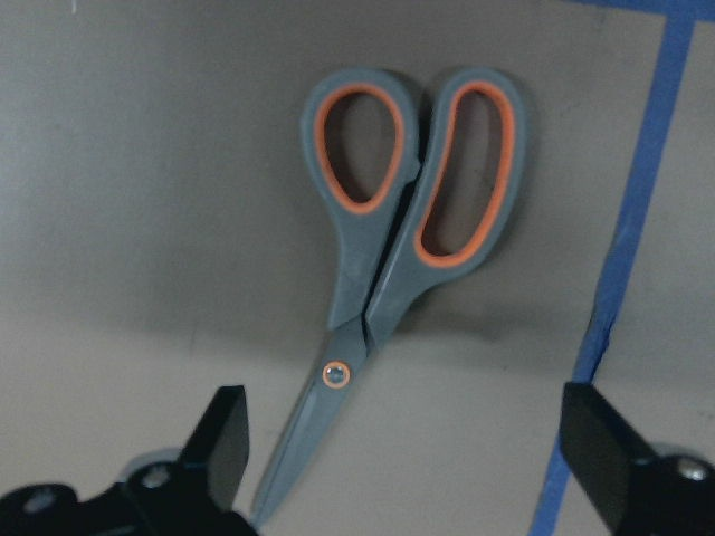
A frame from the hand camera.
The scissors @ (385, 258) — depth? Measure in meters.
I'd estimate 0.188 m.
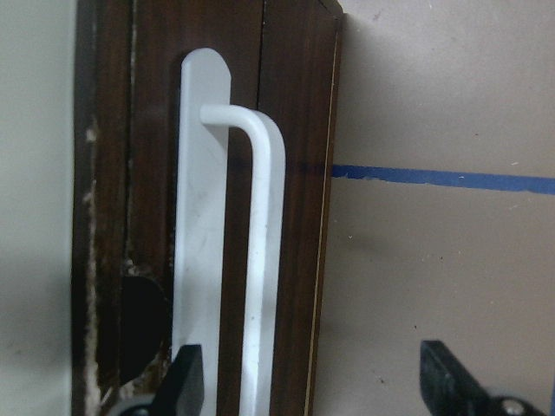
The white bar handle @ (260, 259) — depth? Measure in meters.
I'd estimate 0.150 m.
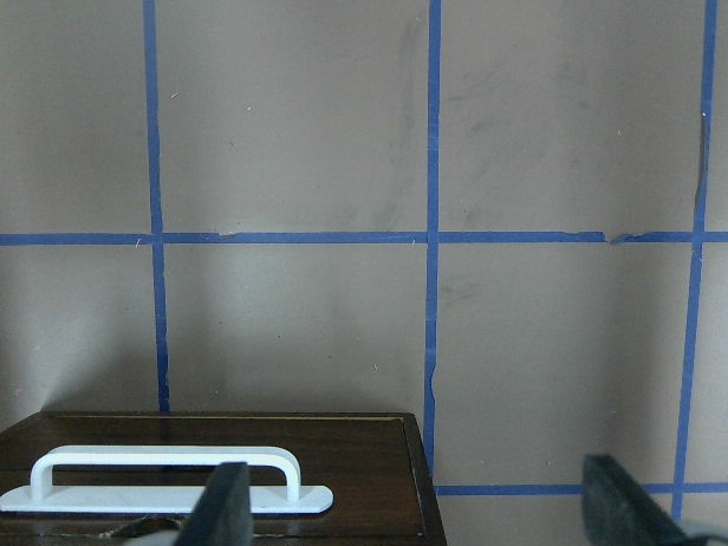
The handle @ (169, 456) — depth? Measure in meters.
I'd estimate 0.355 m.
